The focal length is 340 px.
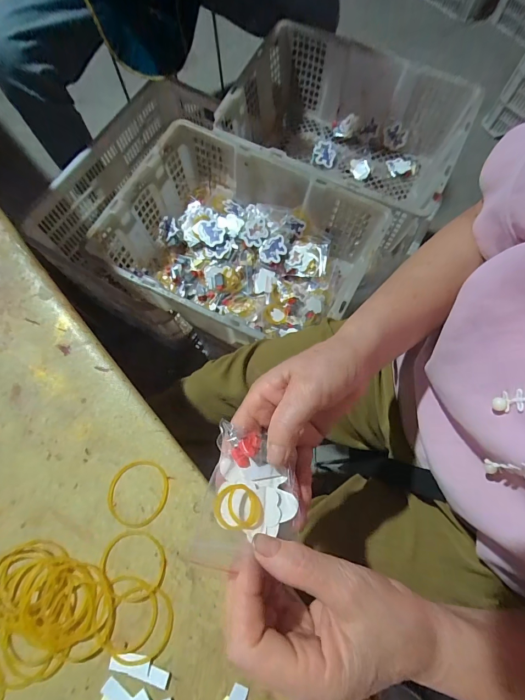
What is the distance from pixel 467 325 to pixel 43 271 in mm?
385

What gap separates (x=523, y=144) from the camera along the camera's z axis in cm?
29.6

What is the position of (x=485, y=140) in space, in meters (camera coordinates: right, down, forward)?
(0.858, -0.795, 1.350)

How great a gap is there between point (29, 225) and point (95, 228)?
0.362 m

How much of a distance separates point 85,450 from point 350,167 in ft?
2.928

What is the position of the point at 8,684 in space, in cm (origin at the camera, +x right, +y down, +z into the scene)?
(-17.9, 23.7, 22.8)

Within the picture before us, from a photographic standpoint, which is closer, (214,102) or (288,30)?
(288,30)

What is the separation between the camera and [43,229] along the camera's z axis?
0.898m

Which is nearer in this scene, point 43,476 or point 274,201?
point 43,476

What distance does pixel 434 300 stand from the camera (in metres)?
0.302

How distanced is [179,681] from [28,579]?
13.4cm

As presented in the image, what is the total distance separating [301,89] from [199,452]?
0.859 m

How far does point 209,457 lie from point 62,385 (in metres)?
0.347

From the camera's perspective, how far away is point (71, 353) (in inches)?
12.10

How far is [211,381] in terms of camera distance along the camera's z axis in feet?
1.621

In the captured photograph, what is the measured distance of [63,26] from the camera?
665 millimetres

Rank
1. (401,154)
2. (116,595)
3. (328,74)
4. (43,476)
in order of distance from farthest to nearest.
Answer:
(401,154) > (328,74) > (43,476) > (116,595)

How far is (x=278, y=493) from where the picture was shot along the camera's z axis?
22.4cm

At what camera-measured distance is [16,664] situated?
23.0 cm

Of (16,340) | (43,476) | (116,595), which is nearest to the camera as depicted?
(116,595)

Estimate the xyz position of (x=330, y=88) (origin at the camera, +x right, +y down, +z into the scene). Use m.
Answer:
(0.161, -0.605, 0.837)

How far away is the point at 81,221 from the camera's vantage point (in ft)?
3.183

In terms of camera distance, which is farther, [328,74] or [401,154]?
[401,154]
